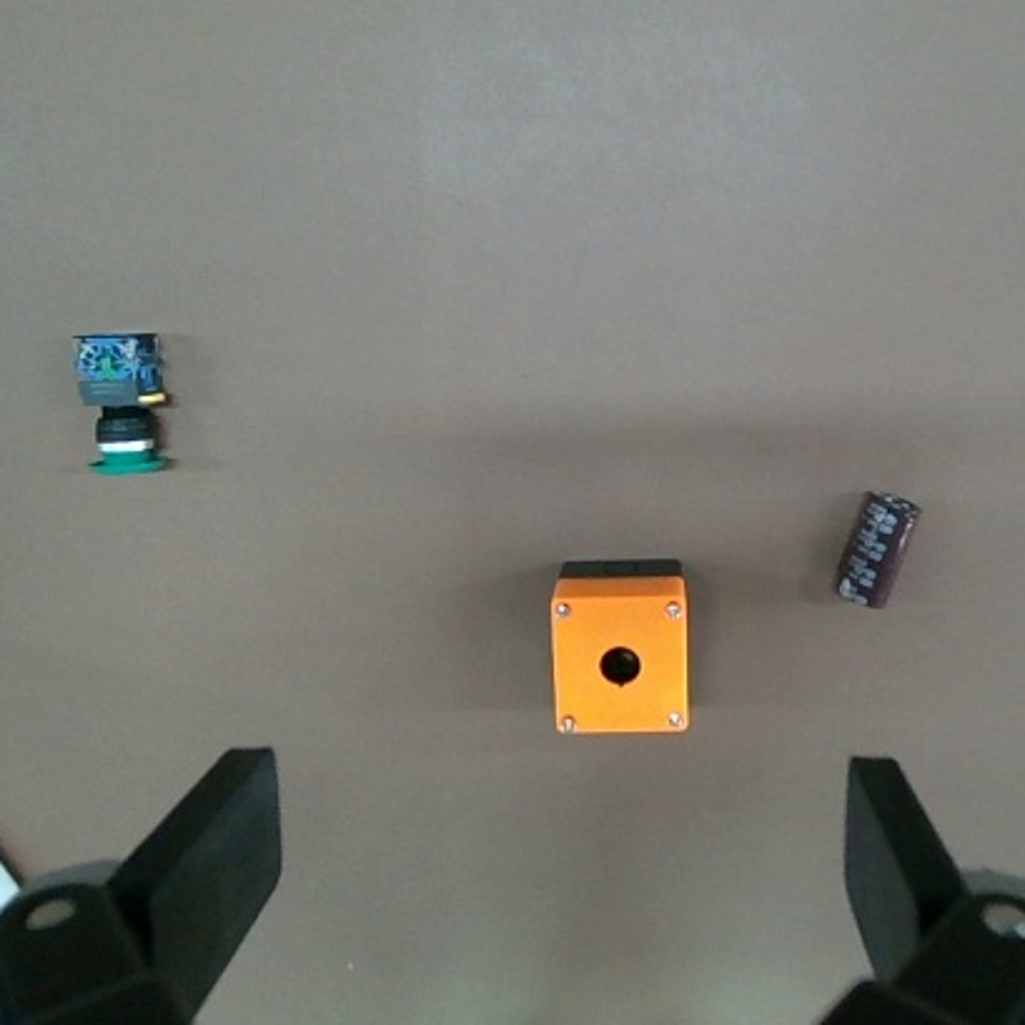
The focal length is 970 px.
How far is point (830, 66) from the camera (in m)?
0.52
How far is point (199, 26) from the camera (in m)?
0.52
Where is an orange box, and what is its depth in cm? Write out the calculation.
Position in the image: (620, 612)
Opposite edges: (620, 562), (620, 730)
Apparent size = 730 − 562 = 168 px
Real size ≈ 9.3 cm
Distance = focal length × real size / apparent size = 970 × 9.3 / 168 = 53.7 cm
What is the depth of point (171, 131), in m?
0.53
